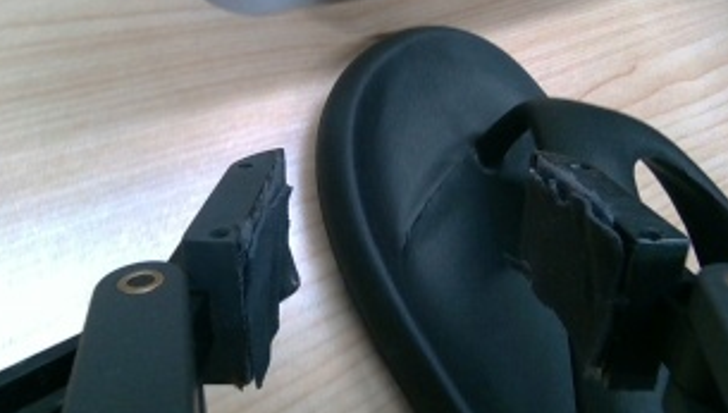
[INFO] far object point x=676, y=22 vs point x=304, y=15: point x=676, y=22
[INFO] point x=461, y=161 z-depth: 19 centimeters
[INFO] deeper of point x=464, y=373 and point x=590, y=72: point x=590, y=72
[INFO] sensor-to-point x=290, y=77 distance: 19 centimeters
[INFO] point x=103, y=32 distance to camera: 17 centimeters
